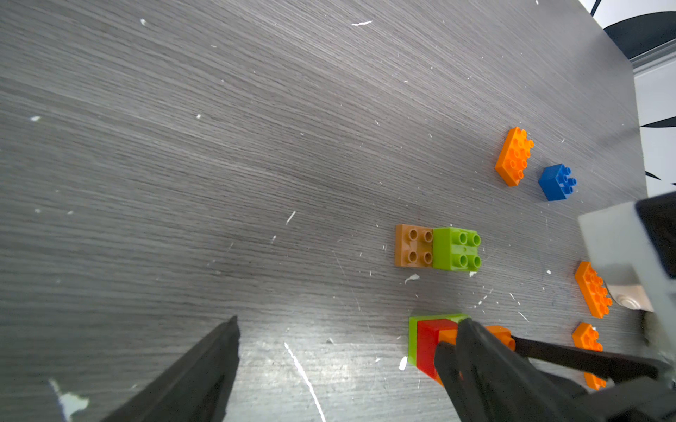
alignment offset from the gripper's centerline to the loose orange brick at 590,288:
0.328 meters right, 0.148 meters down
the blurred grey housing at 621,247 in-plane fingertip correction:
0.115 meters right, 0.029 meters up
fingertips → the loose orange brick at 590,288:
0.397 meters
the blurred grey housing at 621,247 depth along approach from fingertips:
0.017 meters
